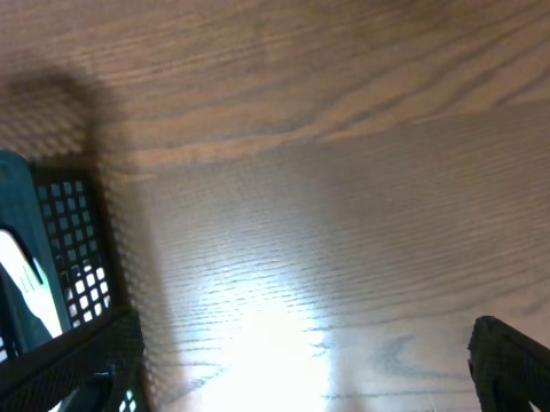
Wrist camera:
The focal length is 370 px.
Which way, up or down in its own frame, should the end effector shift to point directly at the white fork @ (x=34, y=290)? Move down.
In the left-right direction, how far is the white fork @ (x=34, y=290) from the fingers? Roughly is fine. For the white fork @ (x=34, y=290): 23 cm left.
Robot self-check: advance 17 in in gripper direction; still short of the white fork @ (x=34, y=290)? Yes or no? no
